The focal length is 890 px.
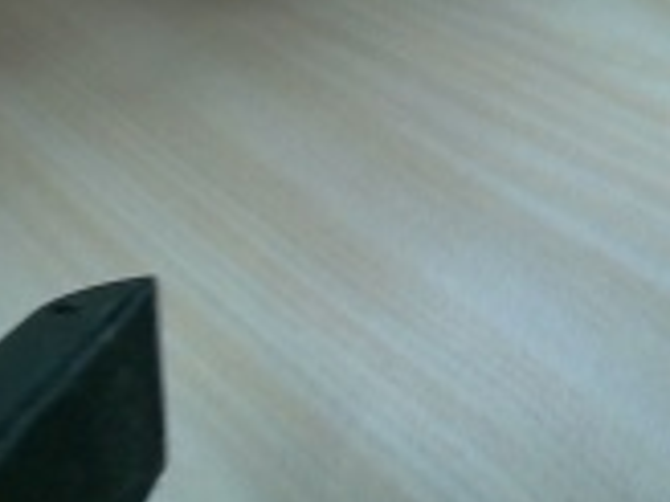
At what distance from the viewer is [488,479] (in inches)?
5.20

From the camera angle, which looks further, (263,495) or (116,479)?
(263,495)

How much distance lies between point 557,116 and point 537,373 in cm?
5.5

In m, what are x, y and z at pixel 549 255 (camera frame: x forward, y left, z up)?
(0.152, -0.038, -0.001)

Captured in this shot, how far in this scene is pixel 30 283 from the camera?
165mm

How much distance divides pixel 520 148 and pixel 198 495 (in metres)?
0.084

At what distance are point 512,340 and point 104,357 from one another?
0.078 m

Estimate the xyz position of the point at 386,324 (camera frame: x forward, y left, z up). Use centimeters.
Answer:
(15.0, -0.9, -1.2)

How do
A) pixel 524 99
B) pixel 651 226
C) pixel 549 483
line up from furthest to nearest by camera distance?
pixel 524 99
pixel 651 226
pixel 549 483

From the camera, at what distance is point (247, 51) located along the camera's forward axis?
191 mm

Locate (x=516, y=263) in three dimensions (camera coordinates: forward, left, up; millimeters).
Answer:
(152, -32, -2)

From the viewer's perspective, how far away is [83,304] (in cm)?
9.0

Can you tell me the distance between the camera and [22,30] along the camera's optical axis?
8.05 inches

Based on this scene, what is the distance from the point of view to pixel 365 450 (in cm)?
13.8

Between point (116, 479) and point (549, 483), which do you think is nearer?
point (116, 479)

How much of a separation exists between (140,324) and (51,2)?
0.139m

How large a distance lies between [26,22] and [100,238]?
66 mm

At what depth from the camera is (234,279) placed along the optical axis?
0.159 metres

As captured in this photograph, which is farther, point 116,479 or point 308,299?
point 308,299

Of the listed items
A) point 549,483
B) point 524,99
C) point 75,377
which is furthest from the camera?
point 524,99

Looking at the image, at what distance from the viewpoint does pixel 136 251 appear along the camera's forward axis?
166mm

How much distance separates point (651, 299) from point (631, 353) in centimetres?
1.1

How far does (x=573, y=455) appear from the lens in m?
0.132
